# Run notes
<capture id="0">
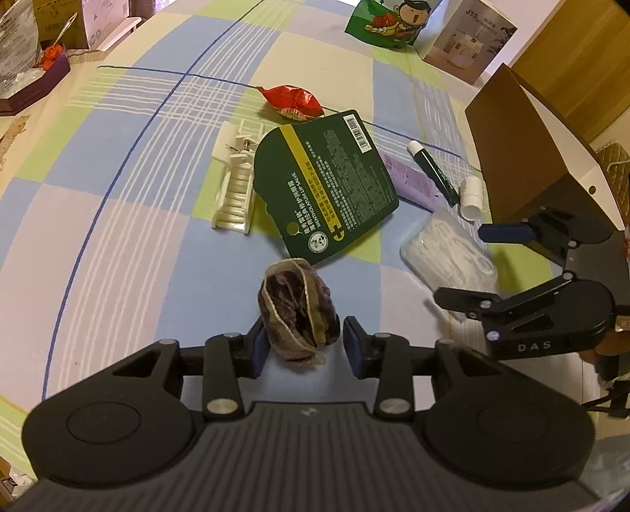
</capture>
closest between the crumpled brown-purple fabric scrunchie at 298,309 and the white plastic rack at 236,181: crumpled brown-purple fabric scrunchie
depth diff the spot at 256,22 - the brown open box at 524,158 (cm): 9
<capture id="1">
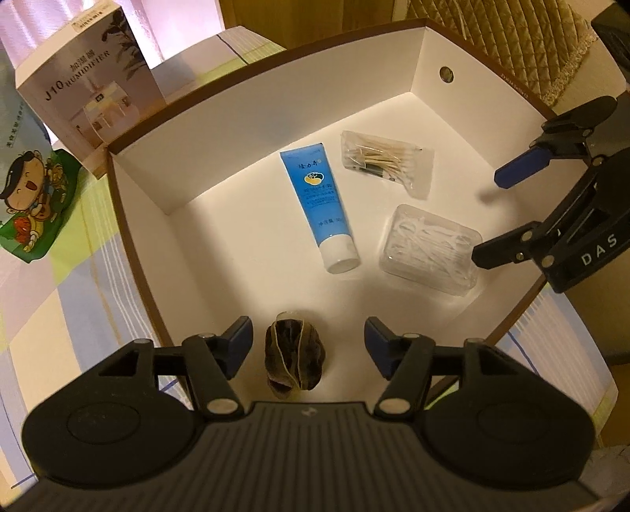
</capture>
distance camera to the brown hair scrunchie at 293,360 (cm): 17
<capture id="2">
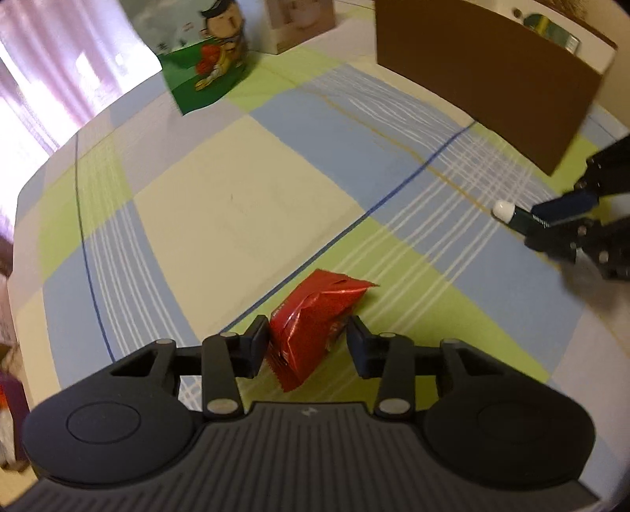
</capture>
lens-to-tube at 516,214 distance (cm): 17
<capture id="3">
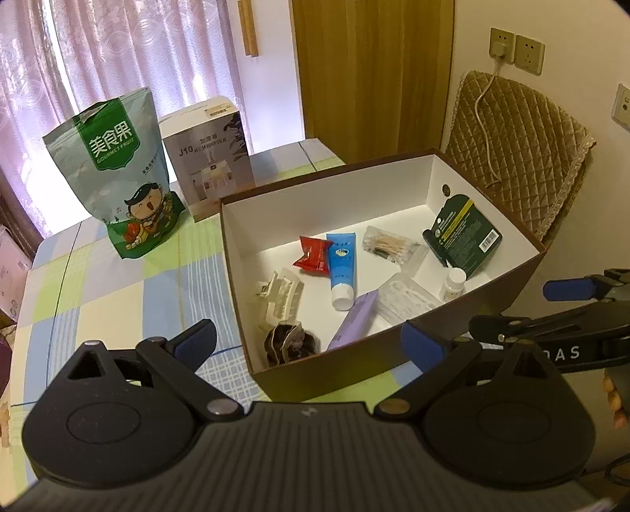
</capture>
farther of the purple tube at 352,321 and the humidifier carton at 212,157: humidifier carton
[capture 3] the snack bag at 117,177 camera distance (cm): 38
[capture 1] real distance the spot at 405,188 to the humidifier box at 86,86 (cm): 35
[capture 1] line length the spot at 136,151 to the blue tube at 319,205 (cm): 16
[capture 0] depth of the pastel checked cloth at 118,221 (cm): 18
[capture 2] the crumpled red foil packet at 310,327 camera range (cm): 13
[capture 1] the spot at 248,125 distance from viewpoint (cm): 24
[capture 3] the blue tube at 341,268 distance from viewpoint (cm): 39
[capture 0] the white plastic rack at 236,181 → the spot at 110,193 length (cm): 10
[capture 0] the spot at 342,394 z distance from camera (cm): 17
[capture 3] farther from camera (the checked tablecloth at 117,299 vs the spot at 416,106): spot at 416,106
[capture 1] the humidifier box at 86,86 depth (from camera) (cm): 20
